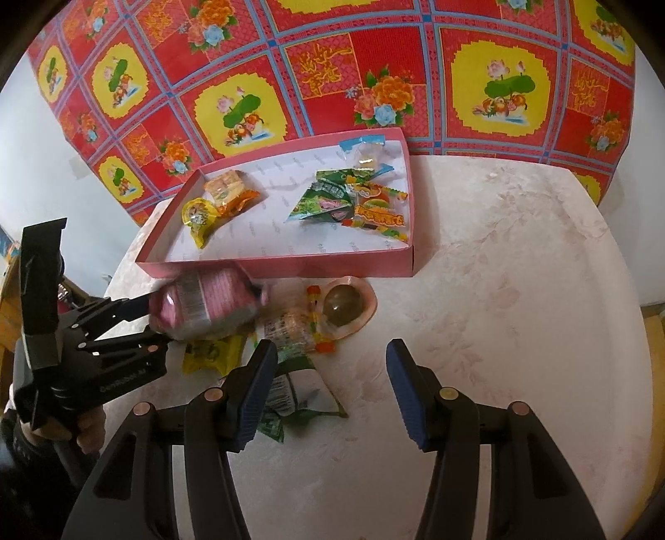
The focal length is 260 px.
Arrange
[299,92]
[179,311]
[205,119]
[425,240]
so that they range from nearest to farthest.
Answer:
[179,311], [425,240], [299,92], [205,119]

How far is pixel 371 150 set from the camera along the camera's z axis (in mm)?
228

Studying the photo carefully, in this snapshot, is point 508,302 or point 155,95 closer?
point 508,302

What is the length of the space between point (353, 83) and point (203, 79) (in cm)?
17.1

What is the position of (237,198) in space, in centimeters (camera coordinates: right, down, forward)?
(-10.1, -8.4, 24.7)

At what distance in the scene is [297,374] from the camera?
0.13 meters

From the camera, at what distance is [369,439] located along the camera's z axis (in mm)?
121

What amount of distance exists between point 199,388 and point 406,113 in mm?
317

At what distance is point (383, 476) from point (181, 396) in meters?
0.16

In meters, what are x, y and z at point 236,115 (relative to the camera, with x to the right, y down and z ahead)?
(-0.114, -0.193, 0.242)

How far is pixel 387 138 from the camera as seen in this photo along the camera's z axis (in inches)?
9.58

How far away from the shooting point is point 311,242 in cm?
21.1

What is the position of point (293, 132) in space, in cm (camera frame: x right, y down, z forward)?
(-4.6, -16.9, 26.0)

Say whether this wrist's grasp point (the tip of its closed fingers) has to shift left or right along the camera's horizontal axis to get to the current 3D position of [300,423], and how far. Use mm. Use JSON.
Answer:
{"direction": "left", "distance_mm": 21}

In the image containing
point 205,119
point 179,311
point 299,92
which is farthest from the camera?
point 205,119

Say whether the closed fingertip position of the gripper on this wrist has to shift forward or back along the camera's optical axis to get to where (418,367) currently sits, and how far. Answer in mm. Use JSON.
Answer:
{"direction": "back", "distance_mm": 37}

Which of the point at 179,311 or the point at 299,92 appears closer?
the point at 179,311

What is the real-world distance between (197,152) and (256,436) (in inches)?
13.56

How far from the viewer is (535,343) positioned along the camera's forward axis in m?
0.12

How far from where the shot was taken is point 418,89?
192mm

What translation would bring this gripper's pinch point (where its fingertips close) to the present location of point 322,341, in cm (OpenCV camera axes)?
(-0.8, 0.2, 2.3)

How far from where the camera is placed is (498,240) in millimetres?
168

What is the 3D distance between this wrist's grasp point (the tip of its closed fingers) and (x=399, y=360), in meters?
0.04

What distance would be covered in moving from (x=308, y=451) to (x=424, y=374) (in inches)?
3.51

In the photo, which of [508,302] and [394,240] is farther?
[394,240]

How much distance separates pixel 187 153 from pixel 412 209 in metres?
0.32

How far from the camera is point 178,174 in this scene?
0.32m
